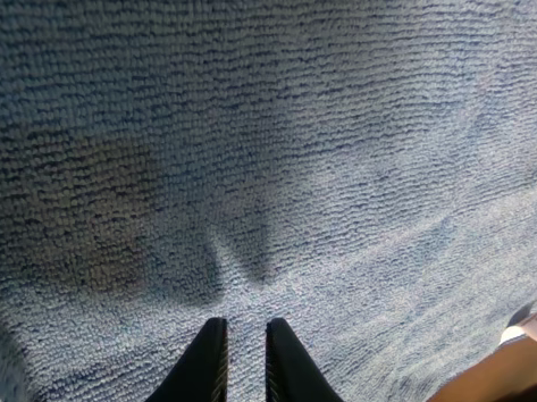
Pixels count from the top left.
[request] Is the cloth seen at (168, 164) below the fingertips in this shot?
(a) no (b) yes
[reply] (a) no
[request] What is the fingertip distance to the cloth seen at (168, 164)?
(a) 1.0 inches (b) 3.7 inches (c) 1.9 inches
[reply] (c) 1.9 inches
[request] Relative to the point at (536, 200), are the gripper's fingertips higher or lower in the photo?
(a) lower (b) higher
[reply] (a) lower
